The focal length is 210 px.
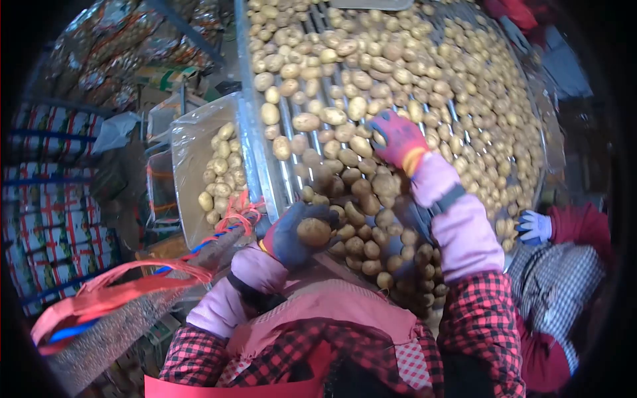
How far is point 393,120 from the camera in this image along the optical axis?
33.8cm

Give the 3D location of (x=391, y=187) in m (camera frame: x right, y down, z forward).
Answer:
(0.167, -0.031, 0.414)

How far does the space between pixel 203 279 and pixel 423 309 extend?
23.62 inches

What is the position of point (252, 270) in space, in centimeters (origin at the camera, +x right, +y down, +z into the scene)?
(-10.4, 11.7, 32.6)

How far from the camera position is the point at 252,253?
34.3 centimetres

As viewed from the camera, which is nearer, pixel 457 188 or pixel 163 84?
pixel 457 188

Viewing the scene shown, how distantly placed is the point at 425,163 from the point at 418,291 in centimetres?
38.4

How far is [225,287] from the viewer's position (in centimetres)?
31.4

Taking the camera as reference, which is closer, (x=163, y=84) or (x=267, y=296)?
(x=267, y=296)

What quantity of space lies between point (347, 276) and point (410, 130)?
0.350 meters

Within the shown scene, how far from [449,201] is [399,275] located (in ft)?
0.970

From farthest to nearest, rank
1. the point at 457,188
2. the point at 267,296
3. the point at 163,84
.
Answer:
the point at 163,84 > the point at 267,296 > the point at 457,188

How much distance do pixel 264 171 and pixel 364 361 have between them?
409mm

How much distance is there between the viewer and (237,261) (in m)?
0.338

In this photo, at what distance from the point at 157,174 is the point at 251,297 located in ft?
2.414

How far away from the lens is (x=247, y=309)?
0.305 metres

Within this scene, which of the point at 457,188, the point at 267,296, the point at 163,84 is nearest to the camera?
the point at 457,188

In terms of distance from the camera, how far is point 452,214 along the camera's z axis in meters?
0.264

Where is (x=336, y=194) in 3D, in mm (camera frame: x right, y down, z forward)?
(52, -16, 462)

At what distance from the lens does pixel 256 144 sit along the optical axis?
1.455 feet

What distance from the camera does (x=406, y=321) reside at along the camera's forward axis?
195mm

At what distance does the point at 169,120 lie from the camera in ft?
2.514
